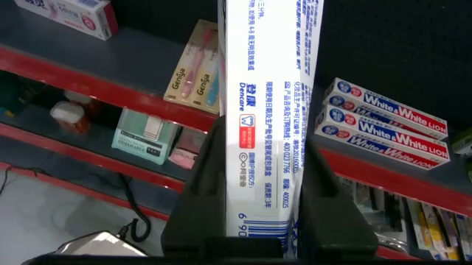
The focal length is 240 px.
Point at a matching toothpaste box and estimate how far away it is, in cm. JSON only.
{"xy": [346, 127], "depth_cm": 38.2}
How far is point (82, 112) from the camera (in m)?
0.747
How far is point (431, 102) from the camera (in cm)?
51.7
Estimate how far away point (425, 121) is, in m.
0.415
